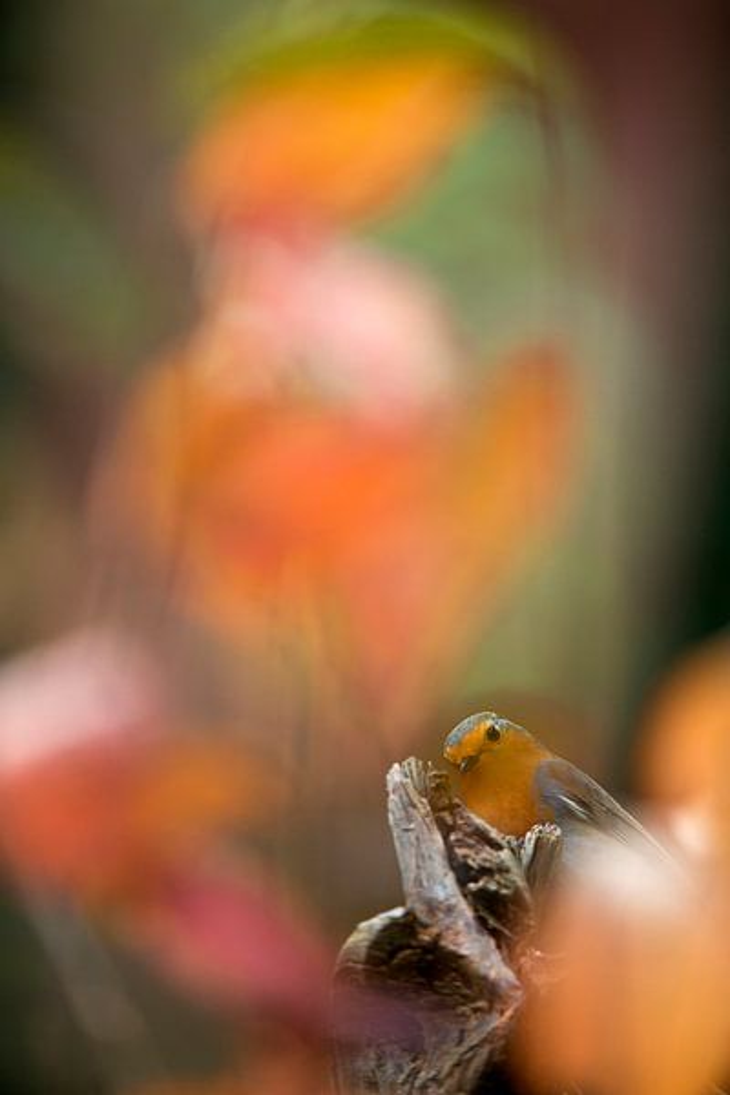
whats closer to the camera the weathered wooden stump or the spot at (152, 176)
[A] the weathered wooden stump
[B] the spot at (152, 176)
[A] the weathered wooden stump
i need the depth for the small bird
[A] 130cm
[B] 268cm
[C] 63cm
[A] 130cm
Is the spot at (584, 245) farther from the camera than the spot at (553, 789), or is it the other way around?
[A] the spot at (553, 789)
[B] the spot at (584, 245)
[B] the spot at (584, 245)
